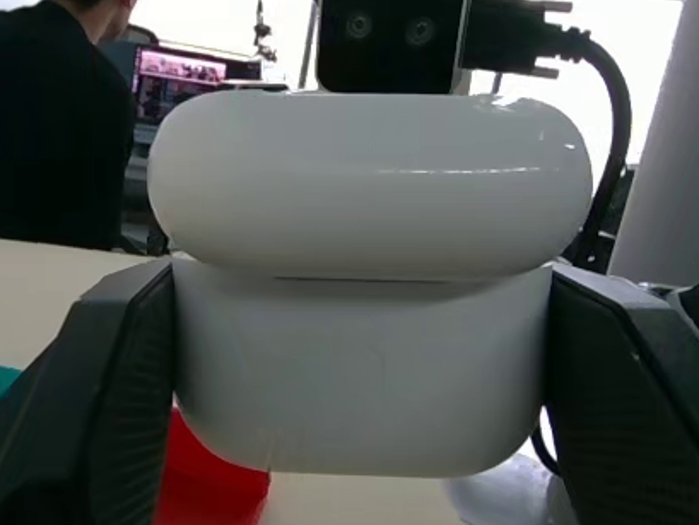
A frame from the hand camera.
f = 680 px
Compute the depth of the white case at pixel (363,269) in camera coordinates. I need it in cm. -> 8
Compute the depth of the point at (411,363) in camera coordinates. I need it in cm. -> 9
Compute the depth of the point at (265,495) in camera coordinates. I need it in cm. -> 38
Compute the depth of the point at (465,389) in camera coordinates. I need it in cm. -> 9
Compute the depth of the point at (378,144) in camera coordinates. I need it in cm. -> 8
Compute the depth of the point at (566,168) in camera coordinates. I need it in cm. -> 8
what depth is the point at (540,289) at
I need it in cm. -> 9
Give me the direct distance from the point at (170,344) to the white case at pixel (363,269). I need it in cm. -> 3
